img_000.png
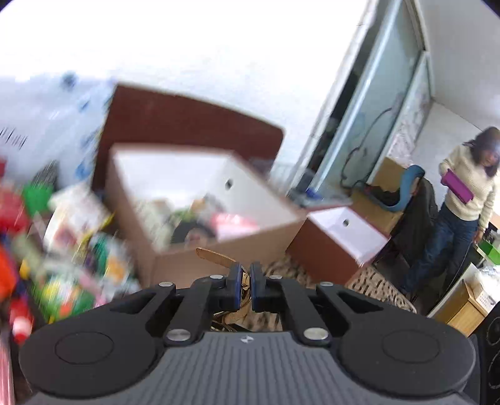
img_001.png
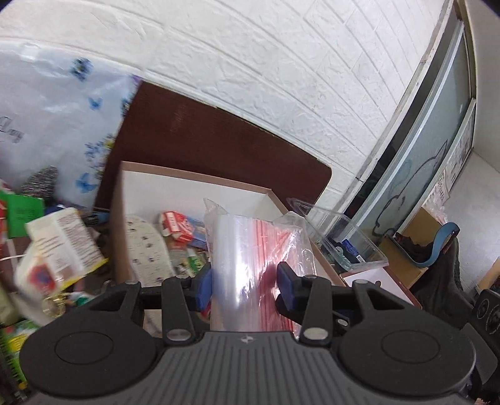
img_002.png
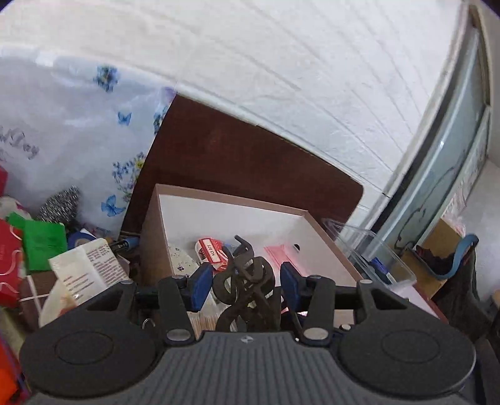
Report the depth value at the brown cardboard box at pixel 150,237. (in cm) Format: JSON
{"value_cm": 26.3}
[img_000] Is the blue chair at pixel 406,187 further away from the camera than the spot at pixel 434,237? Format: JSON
{"value": false}
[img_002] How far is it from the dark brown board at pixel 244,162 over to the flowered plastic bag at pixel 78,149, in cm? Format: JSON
{"value_cm": 23.8}
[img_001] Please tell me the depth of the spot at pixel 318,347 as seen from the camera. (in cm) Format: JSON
{"value_cm": 5.5}
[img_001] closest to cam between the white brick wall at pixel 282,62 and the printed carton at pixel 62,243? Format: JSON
{"value": "printed carton"}
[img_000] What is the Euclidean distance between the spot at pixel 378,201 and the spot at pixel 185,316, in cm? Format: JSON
{"value_cm": 130.3}
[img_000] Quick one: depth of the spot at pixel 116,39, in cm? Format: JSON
{"value_cm": 28.2}
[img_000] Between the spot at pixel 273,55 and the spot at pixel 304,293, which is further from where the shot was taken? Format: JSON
{"value": "spot at pixel 273,55"}
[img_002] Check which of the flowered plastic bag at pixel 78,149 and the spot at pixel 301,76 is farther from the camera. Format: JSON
{"value": "spot at pixel 301,76"}
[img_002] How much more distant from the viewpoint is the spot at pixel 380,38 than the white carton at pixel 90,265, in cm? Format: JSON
{"value_cm": 15.0}
